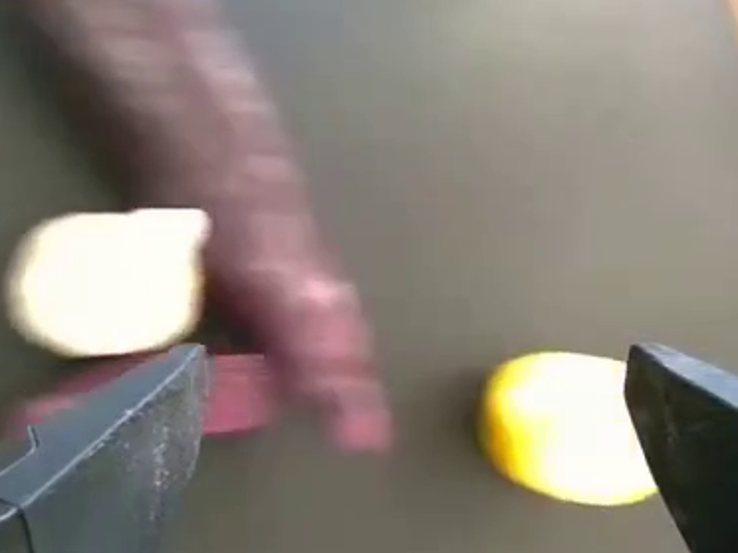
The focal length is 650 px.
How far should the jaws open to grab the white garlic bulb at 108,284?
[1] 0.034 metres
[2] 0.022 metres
1
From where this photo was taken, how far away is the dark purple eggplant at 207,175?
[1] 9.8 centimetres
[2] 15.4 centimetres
2
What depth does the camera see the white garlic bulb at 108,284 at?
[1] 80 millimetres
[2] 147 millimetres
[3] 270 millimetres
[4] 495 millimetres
2
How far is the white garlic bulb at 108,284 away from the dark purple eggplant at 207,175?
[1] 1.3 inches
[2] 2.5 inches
1
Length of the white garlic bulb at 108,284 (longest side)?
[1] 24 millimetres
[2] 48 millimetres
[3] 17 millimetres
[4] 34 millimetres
2
